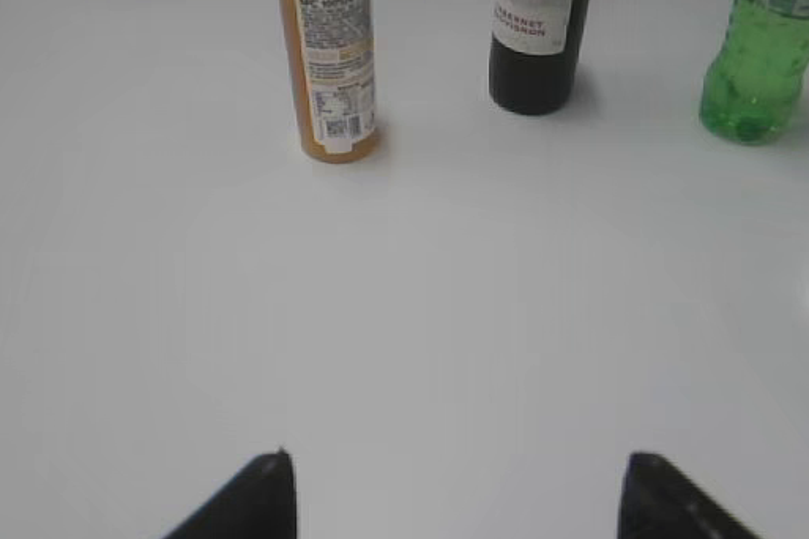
[request] In the camera image, is it false that the wine bottle at pixel x=536, y=32 isn't on the juice bottle at pixel x=330, y=55's right?
[reply] yes
[request] If the gripper visits the juice bottle at pixel x=330, y=55 and then comes home, is the homeward part of the trip rightward as seen from the wrist camera?
[reply] yes
[request] Hit the wine bottle at pixel x=536, y=32 sideways toward the nearest side edge of the frame. Which way is that, left or right?
[reply] right
